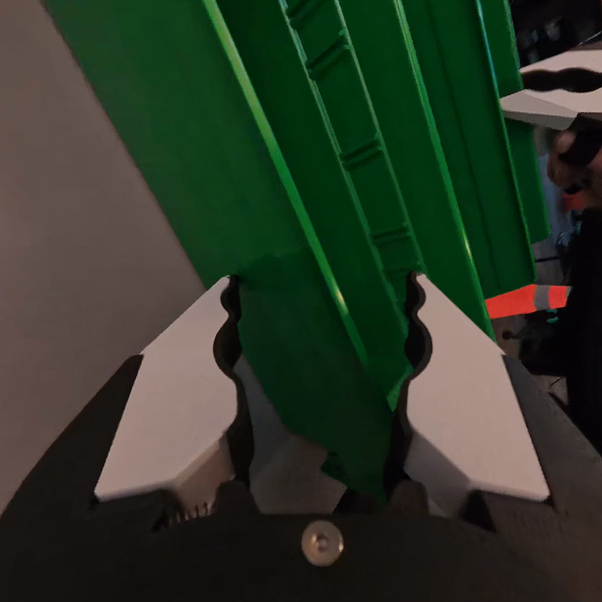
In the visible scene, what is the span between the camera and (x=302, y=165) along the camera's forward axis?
0.609ft

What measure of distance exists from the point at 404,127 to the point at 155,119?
0.11 meters

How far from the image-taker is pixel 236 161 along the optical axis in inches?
4.39

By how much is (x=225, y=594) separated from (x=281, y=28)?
0.20 metres

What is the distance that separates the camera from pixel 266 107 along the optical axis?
182 mm

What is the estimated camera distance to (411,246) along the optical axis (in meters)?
0.17

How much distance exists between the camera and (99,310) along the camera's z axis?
6.08 inches

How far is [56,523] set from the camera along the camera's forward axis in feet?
0.19

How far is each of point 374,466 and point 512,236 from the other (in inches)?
7.52

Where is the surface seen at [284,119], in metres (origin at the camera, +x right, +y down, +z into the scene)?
(-0.007, -0.095, 0.179)

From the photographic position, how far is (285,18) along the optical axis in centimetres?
15.7

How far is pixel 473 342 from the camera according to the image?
0.09 meters

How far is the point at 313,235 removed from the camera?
0.353 feet

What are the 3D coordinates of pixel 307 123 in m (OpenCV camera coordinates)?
(0.004, -0.089, 0.172)

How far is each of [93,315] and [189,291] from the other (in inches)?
1.73

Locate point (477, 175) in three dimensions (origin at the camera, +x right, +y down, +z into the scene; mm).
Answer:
(126, -88, 231)
